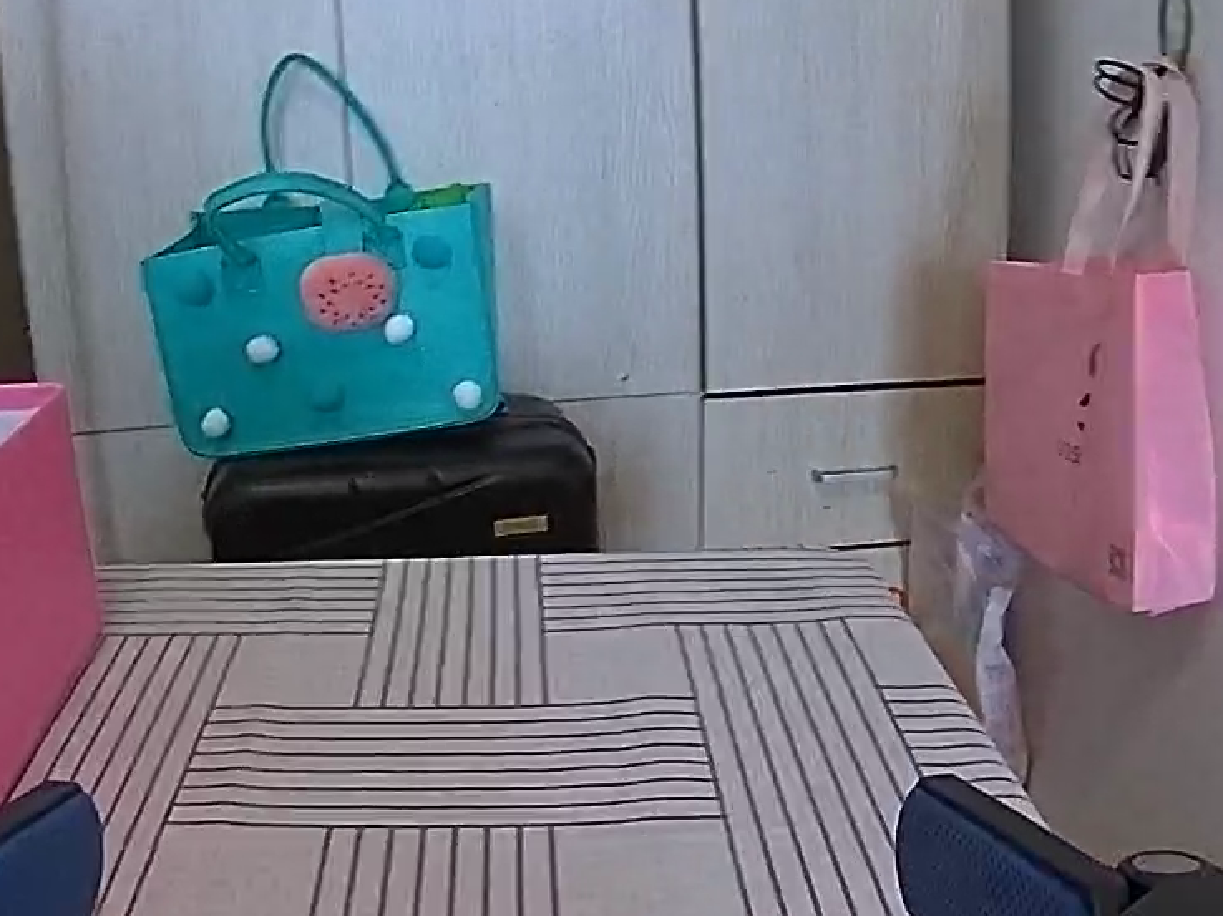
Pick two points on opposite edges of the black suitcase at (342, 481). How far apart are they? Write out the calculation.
Real size ≈ 35.3 cm
Endpoints: (204, 487), (597, 472)
Size in the image = √((597 - 204)² + (487 - 472)²) = 393 px
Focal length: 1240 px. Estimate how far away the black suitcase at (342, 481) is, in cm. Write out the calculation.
Depth = focal length × real size / size in the image = 1240 × 35.3 / 393 = 111.4 cm
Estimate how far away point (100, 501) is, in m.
1.31
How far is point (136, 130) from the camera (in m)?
1.17
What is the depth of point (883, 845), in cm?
36.6
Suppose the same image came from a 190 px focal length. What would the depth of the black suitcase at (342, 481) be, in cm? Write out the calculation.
Depth = focal length × real size / size in the image = 190 × 35.3 / 393 = 17.1 cm
